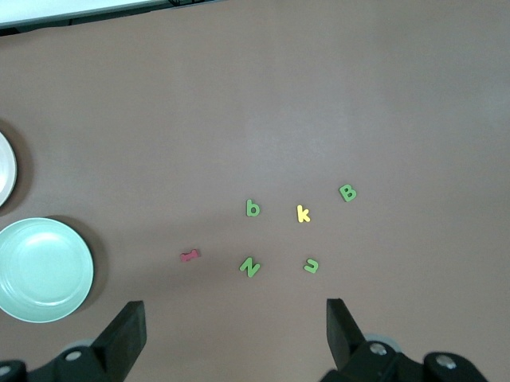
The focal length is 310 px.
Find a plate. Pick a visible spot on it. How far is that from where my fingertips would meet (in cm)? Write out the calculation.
Where the fingertips would meet: pixel (236, 304), depth ≈ 16.4 cm
Plate: pixel (46, 267), depth ≈ 59.2 cm
Ahead = object depth − fingertip depth = 59.2 − 16.4 = 42.8 cm
Right of the fingertips ≈ -39.6 cm
Down from the fingertips ≈ 8.5 cm
Total distance = √(ahead² + right² + down²) = √(42.8² + (-39.6)² + 8.5²) = 58.9 cm
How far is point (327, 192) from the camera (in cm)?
60.4
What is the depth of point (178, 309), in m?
0.607
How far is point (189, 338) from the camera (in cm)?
61.0
